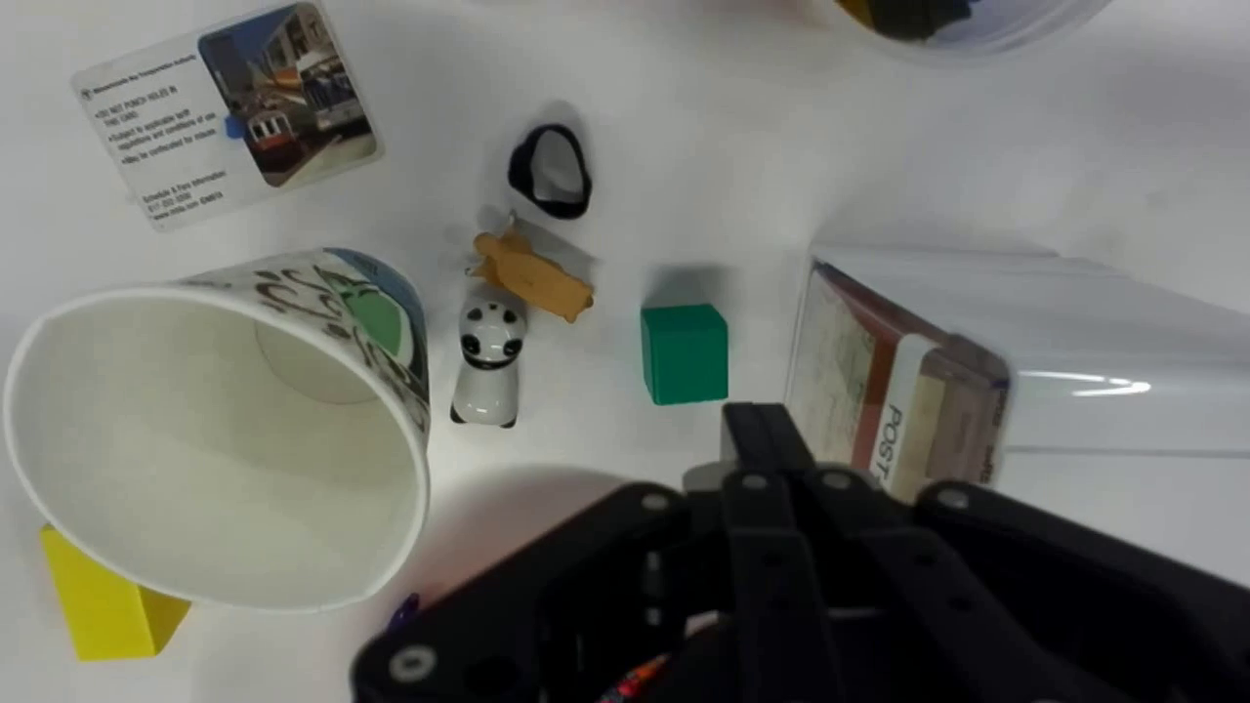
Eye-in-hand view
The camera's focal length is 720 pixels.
If this picture were projected onto a screen, which side would the paper cup at pixel (x=219, y=396) be on for the audience in front: left or right?
Answer: left
Suppose the picture is mirrored left-to-right. Is the panda figurine at pixel (x=492, y=323) then to the right or left of the green block at pixel (x=684, y=330)?
Answer: right
Swiping on a touchscreen showing this image from the green block at pixel (x=684, y=330) straight over to the paper cup at pixel (x=219, y=396), would the swipe go left or right?
Answer: left
